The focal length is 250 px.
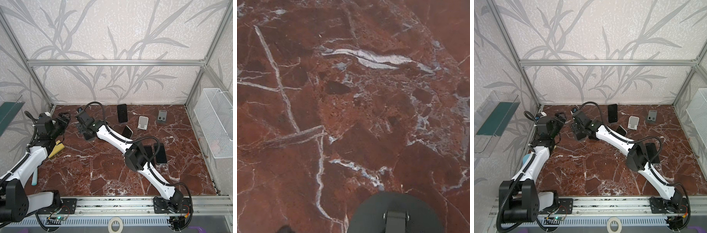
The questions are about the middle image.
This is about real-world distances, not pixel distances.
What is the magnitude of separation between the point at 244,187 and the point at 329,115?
0.095 metres

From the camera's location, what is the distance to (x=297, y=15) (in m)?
0.312

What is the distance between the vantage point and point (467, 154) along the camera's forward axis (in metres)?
0.229

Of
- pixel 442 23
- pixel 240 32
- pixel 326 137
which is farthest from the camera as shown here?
pixel 240 32

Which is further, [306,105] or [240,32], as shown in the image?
[240,32]

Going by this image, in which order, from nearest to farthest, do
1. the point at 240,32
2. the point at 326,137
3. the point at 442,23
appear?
the point at 326,137 < the point at 442,23 < the point at 240,32

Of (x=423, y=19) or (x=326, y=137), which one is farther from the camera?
(x=423, y=19)

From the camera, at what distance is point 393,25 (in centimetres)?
28.7

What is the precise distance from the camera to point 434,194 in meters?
0.223

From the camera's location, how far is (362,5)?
303mm

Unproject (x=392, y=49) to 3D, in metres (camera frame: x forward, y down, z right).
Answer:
(0.277, -0.070, 0.044)

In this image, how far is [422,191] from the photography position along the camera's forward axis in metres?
0.226

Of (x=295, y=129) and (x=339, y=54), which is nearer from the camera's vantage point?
(x=295, y=129)

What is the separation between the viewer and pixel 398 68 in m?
0.268

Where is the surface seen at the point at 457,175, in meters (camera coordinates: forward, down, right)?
(0.225, 0.050, 0.095)

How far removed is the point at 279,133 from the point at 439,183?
15.9cm

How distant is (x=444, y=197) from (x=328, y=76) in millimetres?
160

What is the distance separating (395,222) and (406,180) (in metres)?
0.038

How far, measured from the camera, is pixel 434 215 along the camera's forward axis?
0.217 meters

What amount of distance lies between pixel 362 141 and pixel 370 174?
3.0 centimetres

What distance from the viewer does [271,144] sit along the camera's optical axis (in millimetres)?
264

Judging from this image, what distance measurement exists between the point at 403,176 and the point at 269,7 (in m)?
0.247

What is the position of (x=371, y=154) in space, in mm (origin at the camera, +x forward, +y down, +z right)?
(244, 33, 19)
